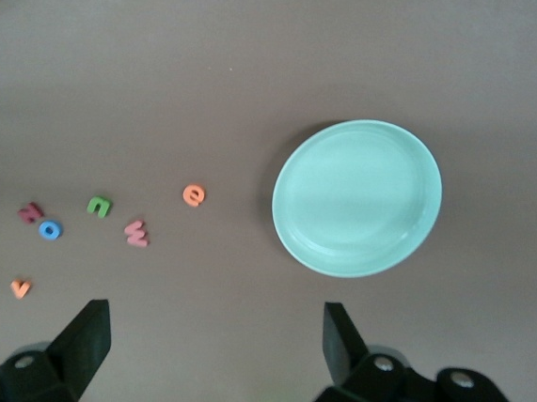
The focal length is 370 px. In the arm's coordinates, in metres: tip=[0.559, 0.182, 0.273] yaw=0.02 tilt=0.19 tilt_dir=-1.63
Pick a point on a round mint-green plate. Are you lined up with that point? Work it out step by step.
Round mint-green plate: pixel (357, 193)
Spot straight below the gripper: (235, 156)
Offset right in the picture ~ 0.148 m
Offset up in the picture ~ -0.045 m
Picture right, in the arm's axes = (cos(yaw), sin(yaw)) = (cos(0.02), sin(0.02)) = (1.000, 0.020)
Picture up, in the arm's axes = (-sin(yaw), cos(yaw)) = (-0.020, 1.000)
Move = offset right * picture right + offset up * picture up = 0.148 * (1.000, 0.020) + (-0.045) * (-0.020, 1.000) = (0.149, -0.042) m
Goal = tip + move = (0.559, 0.182) + (0.149, -0.042) = (0.708, 0.140) m
Distance to move = sqrt(0.149**2 + (-0.042)**2) = 0.155 m
Lined up (within 0.02 m)? 0.155 >= 0.02, so no
